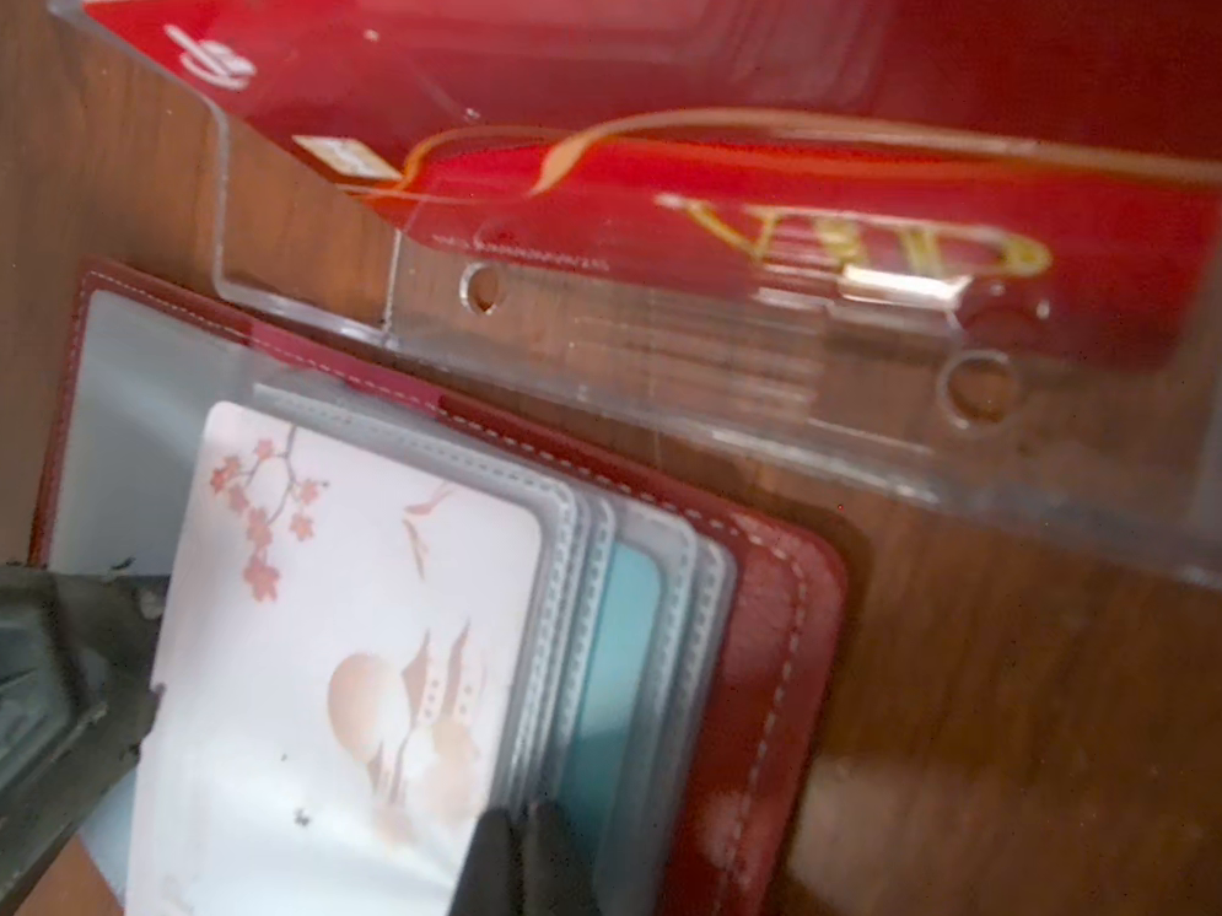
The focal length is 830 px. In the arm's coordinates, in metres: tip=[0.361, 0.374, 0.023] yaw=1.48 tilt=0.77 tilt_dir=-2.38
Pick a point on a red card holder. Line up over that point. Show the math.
Red card holder: pixel (774, 636)
Where the gripper would land: (584, 800)
Gap right in the image ≈ 0.025 m
Gap up in the image ≈ 0.024 m
Image right, in the arm's axes = (cos(yaw), sin(yaw)) = (cos(1.48), sin(1.48)) = (0.091, 0.996)
Image up, in the arm's axes = (-sin(yaw), cos(yaw)) = (-0.996, 0.091)
Move = gap right × image right + gap up × image up = 0.025 × (0.091, 0.996) + 0.024 × (-0.996, 0.091) = (-0.022, 0.027) m
New position = tip + move = (0.361, 0.374) + (-0.022, 0.027) = (0.339, 0.401) m
Length of the move = √((-0.022)² + 0.027²) = 0.035 m
Lined up already (within 0.02 m)? 0.035 ≥ 0.02, so no
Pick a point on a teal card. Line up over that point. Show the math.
Teal card: pixel (598, 685)
Where the gripper would land: (584, 800)
Gap right in the image ≈ 0.010 m
Gap up in the image ≈ 0.020 m
Image right, in the arm's axes = (cos(yaw), sin(yaw)) = (cos(1.48), sin(1.48)) = (0.091, 0.996)
Image up, in the arm's axes = (-sin(yaw), cos(yaw)) = (-0.996, 0.091)
Move = gap right × image right + gap up × image up = 0.010 × (0.091, 0.996) + 0.020 × (-0.996, 0.091) = (-0.019, 0.012) m
New position = tip + move = (0.361, 0.374) + (-0.019, 0.012) = (0.342, 0.386) m
Length of the move = √((-0.019)² + 0.012²) = 0.022 m
Lined up already (within 0.02 m)? 0.022 ≥ 0.02, so no
